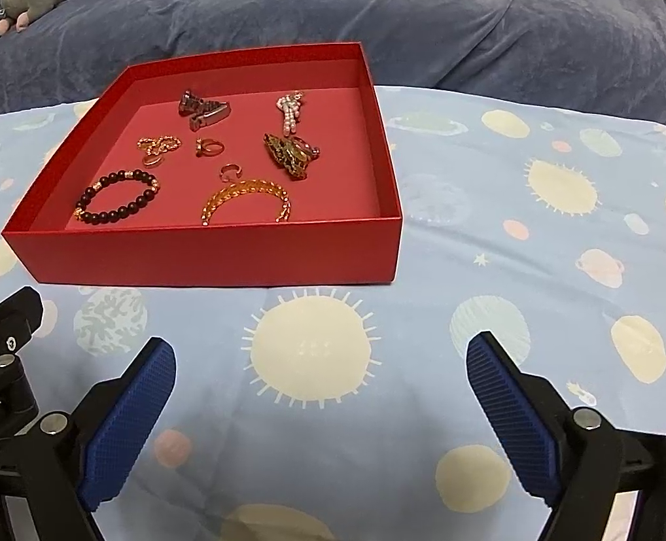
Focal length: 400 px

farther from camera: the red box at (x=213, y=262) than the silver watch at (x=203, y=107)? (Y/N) N
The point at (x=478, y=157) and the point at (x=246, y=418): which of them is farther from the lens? the point at (x=478, y=157)
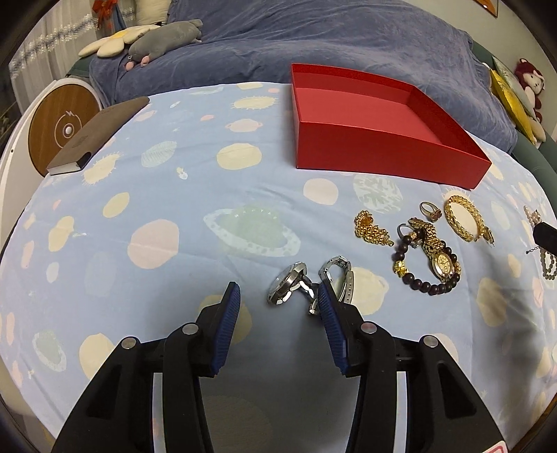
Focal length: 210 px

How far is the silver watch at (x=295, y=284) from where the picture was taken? 5.0 inches
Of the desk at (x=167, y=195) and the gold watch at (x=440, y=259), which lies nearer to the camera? the gold watch
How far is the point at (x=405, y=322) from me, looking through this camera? 4.6 inches
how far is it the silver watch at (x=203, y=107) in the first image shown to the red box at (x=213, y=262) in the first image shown 8.3 inches
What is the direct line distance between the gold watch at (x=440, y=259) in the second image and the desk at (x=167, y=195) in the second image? 9.4 inches
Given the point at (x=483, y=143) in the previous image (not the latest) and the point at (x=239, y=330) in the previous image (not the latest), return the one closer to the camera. the point at (x=239, y=330) in the previous image (not the latest)
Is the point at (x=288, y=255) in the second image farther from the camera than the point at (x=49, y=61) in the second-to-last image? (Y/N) N
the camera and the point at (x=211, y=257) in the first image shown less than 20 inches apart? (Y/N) Y
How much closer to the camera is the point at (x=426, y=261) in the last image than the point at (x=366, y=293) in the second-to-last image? 3.2 inches
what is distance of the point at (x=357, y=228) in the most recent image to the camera 6.2 inches
